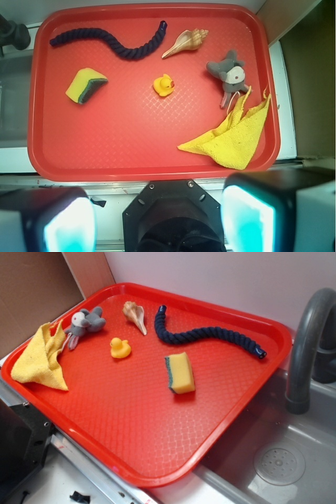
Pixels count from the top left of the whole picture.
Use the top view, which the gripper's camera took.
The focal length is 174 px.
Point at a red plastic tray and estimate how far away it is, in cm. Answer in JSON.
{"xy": [132, 157], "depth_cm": 27.8}
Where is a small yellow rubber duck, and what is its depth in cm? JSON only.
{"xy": [163, 85], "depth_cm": 27.3}
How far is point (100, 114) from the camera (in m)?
0.282
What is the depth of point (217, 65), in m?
0.274
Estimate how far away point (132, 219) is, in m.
0.246
